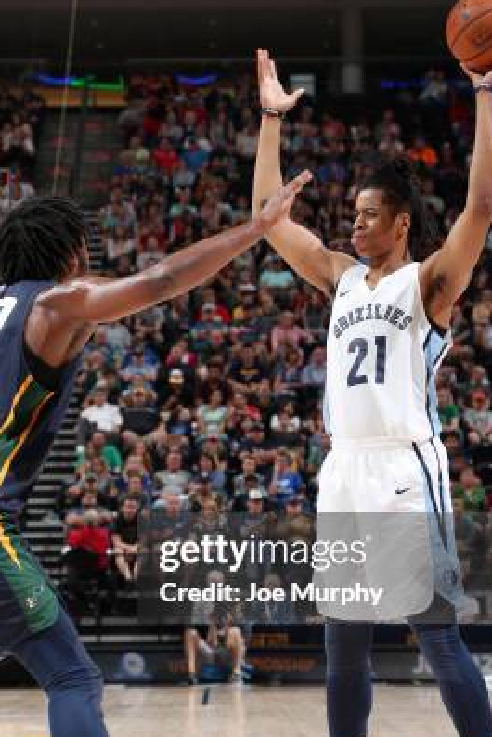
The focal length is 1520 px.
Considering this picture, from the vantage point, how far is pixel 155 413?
52.2 ft

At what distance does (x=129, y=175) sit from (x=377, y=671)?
35.0ft

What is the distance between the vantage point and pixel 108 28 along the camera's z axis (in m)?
26.3

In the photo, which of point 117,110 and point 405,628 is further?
point 117,110

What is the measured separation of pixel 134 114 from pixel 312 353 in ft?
25.7

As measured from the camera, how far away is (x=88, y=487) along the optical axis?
14122 millimetres

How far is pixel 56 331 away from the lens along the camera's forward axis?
12.9 ft

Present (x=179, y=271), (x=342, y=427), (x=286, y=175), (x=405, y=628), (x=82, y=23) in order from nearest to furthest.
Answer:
(x=179, y=271) → (x=342, y=427) → (x=405, y=628) → (x=286, y=175) → (x=82, y=23)

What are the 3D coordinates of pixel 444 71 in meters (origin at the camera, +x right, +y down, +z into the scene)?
(3.31, -4.95, 25.36)

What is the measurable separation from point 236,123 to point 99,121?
2.59 metres

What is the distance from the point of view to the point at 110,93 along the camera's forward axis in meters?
25.1

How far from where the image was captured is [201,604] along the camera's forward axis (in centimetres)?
1302

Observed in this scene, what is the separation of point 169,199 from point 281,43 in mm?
7042

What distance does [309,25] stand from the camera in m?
26.4

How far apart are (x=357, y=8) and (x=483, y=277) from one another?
7711 millimetres

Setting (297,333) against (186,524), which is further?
(297,333)

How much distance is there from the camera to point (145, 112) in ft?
77.4

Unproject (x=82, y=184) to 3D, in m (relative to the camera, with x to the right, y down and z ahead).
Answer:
(-2.48, -2.79, 23.03)

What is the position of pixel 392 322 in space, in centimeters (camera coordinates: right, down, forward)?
(48, -15, 502)

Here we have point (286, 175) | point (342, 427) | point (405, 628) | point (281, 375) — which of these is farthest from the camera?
point (286, 175)

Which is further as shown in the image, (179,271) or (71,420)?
(71,420)

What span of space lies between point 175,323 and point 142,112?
6567mm

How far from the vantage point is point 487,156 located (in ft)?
16.0
